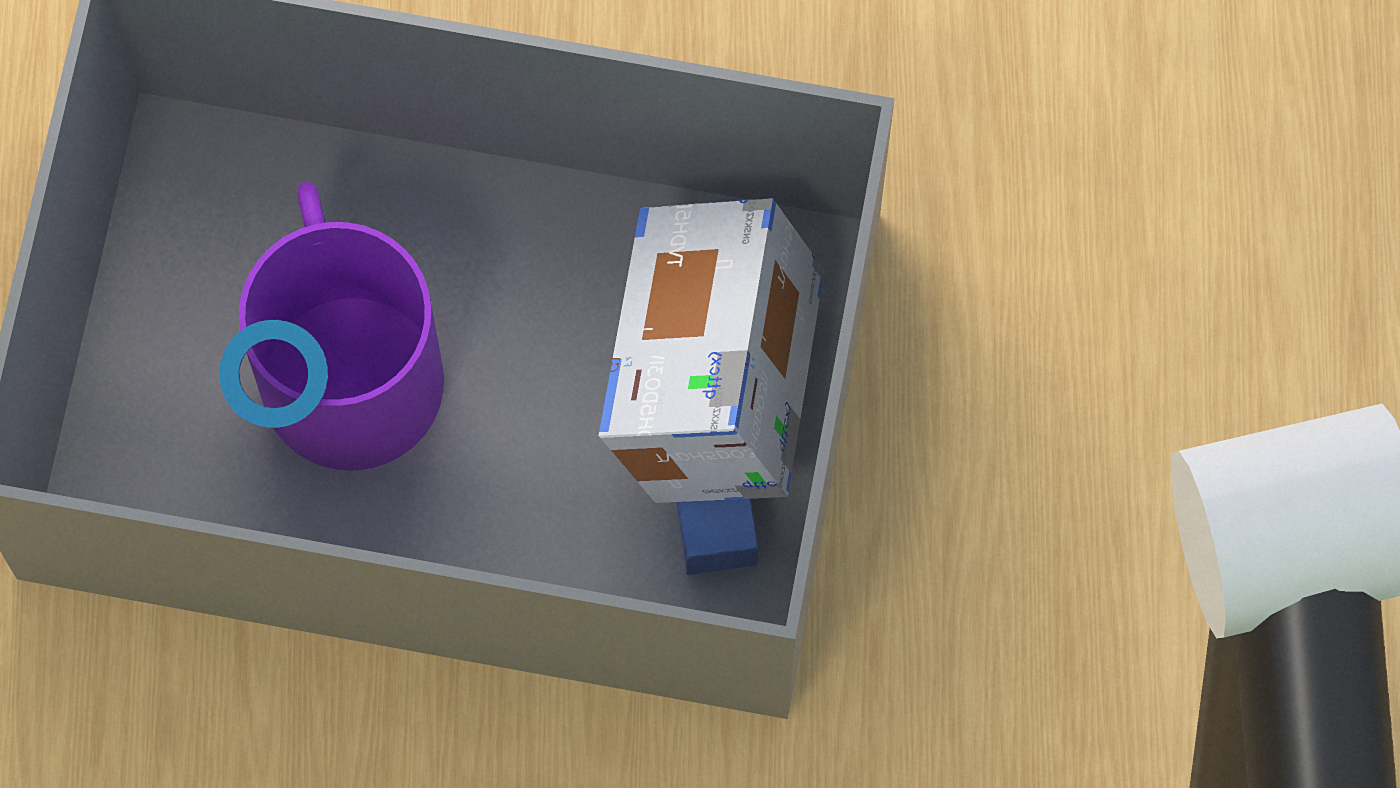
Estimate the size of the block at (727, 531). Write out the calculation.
Actual size: about 3.5 cm
Opposite edges: (681, 538), (754, 528)
Size in the image = sqrt((754 - 681)^2 + (538 - 528)^2) = 74 px
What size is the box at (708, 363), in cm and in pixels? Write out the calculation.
Actual size: about 14.4 cm
Opposite edges: (687, 500), (735, 201)
Size in the image = sqrt((735 - 687)^2 + (500 - 201)^2) = 303 px
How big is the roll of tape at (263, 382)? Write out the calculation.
Actual size: about 5.0 cm
Opposite edges: (235, 411), (311, 335)
Size in the image = sqrt((311 - 235)^2 + (411 - 335)^2) = 107 px
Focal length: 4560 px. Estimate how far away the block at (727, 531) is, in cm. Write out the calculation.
Distance = focal length * actual size / size in the image = 4560 * 3.5 / 74 = 215.7 cm
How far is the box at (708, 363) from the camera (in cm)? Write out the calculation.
Distance = focal length * actual size / size in the image = 4560 * 14.4 / 303 = 216.7 cm
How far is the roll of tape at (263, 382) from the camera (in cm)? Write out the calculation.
Distance = focal length * actual size / size in the image = 4560 * 5.0 / 107 = 213.1 cm
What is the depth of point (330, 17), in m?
2.124
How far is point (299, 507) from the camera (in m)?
2.221
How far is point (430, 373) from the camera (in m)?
2.170
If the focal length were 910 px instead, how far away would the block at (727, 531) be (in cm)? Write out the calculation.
Distance = focal length * actual size / size in the image = 910 * 3.5 / 74 = 43.0 cm
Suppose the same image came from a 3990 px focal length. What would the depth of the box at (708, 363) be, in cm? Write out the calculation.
Distance = focal length * actual size / size in the image = 3990 * 14.4 / 303 = 189.6 cm
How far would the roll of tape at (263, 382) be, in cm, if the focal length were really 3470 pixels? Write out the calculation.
Distance = focal length * actual size / size in the image = 3470 * 5.0 / 107 = 162.1 cm
